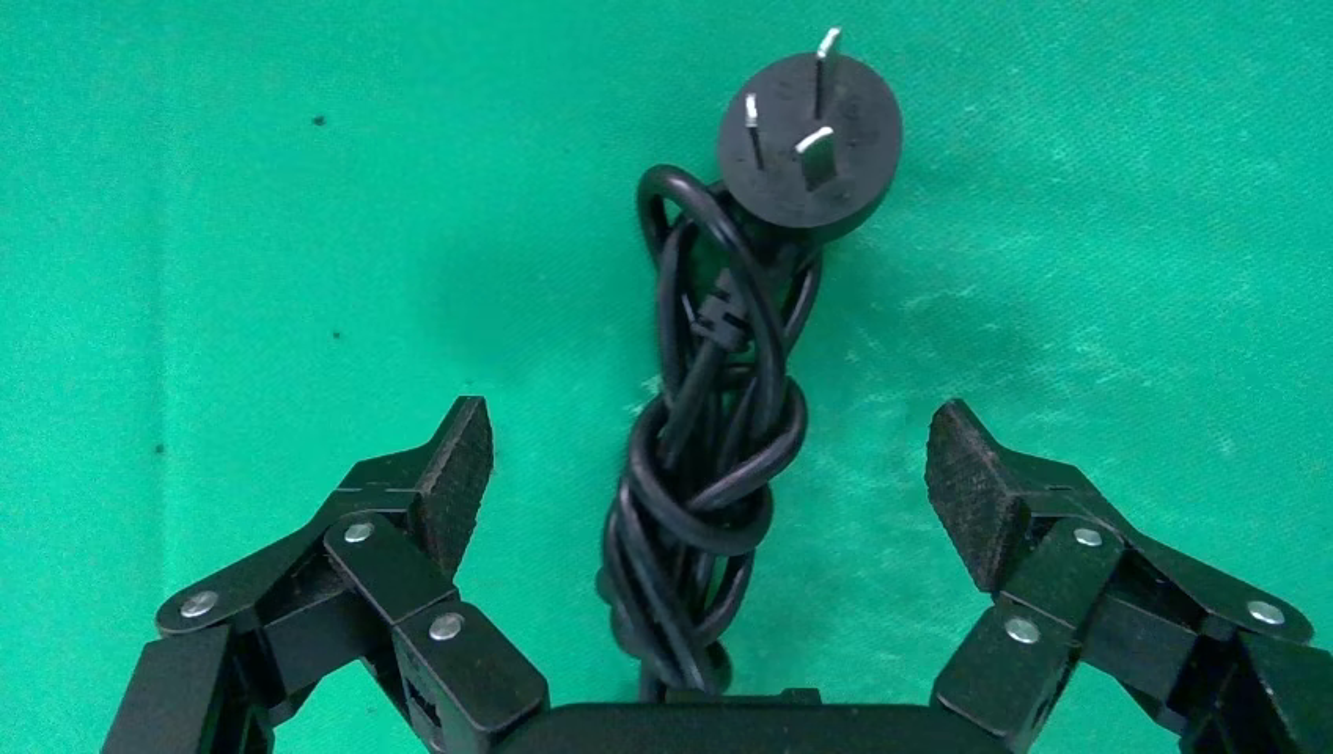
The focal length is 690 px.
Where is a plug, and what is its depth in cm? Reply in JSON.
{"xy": [811, 121], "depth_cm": 13.6}
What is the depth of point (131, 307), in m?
0.199
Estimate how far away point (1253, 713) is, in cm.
8.2
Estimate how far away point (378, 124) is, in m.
0.179
